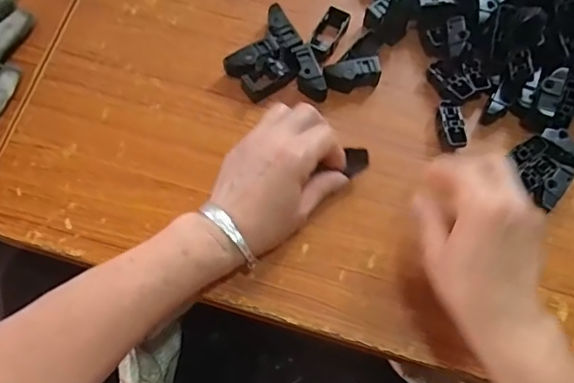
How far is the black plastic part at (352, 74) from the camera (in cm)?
47.2
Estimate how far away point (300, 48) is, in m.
0.46
